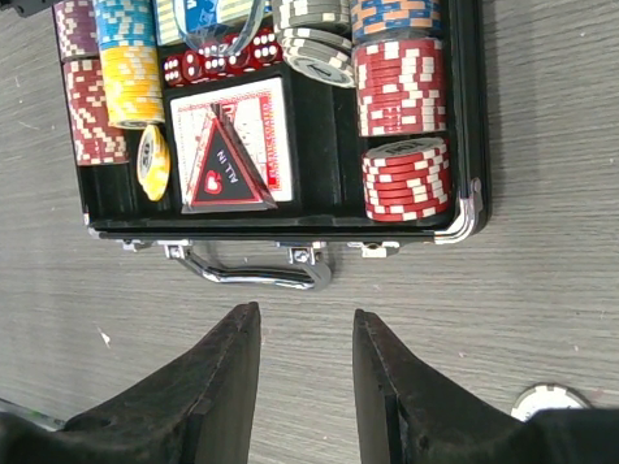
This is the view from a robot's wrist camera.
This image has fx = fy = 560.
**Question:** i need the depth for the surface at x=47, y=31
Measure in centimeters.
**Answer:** about 47.0 cm

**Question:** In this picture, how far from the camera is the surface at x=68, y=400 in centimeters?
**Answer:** about 55.2 cm

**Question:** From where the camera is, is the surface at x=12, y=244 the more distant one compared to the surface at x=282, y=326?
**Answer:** yes

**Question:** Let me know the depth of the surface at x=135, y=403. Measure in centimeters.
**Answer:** about 8.1 cm

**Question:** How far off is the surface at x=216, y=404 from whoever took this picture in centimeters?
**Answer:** about 8.5 cm

